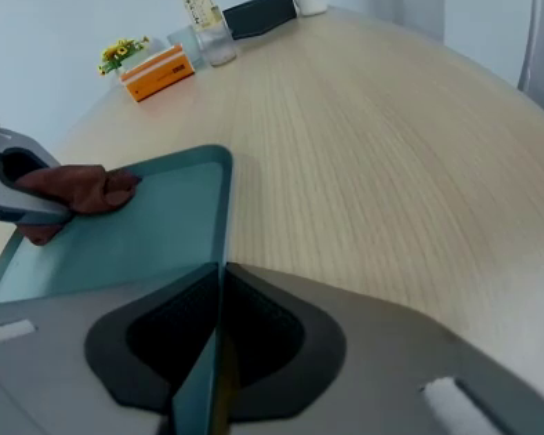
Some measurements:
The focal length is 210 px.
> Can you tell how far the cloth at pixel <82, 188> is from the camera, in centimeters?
15 cm.
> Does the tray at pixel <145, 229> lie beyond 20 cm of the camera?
no
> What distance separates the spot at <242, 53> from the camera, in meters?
I'd estimate 0.37 m.
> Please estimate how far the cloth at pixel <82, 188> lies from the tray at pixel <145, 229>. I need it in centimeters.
approx 9 cm
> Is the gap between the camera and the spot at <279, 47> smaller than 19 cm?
no
